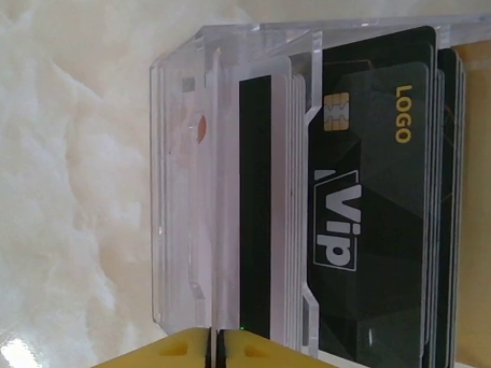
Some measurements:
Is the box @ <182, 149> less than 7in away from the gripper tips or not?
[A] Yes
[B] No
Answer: A
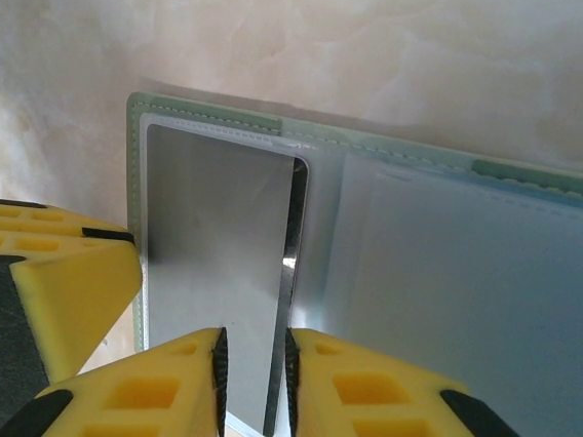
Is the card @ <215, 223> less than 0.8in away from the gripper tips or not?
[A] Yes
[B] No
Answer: B
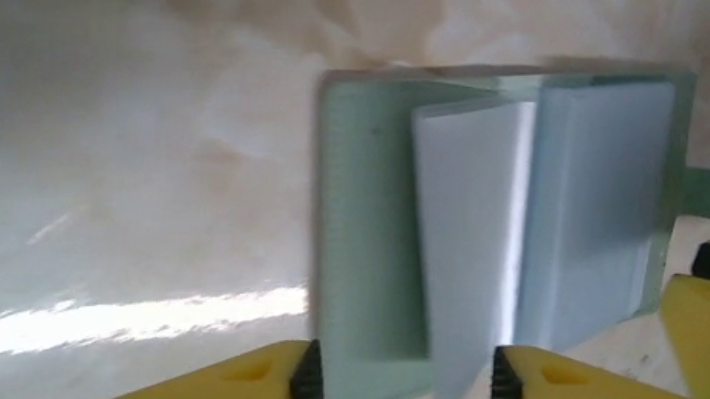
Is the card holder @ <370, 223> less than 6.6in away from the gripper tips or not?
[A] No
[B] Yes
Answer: B
